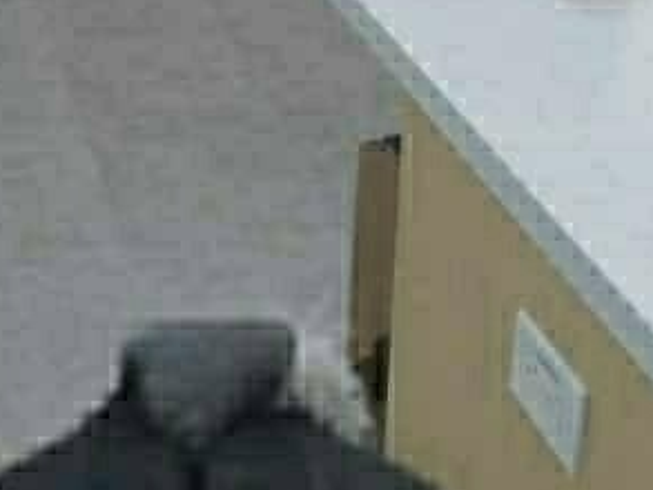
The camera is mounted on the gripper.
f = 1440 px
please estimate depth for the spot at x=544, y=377 I'd say 3 feet.
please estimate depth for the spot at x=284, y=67 I'd say 11 feet.
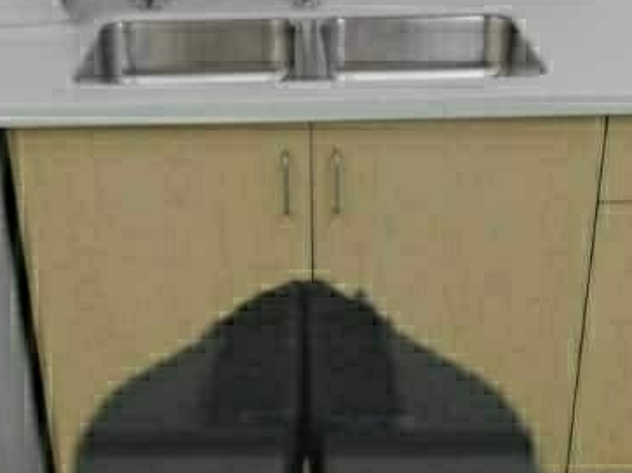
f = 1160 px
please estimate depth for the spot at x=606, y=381 I'd say 6 feet.
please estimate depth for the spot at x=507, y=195 I'd say 6 feet.
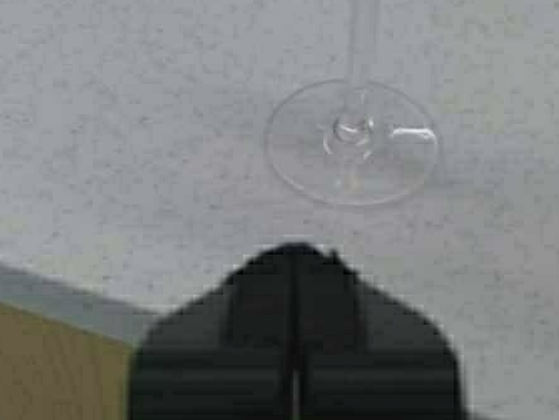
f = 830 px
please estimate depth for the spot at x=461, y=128 I'd say 1 foot.
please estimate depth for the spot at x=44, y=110 I'd say 1 foot.
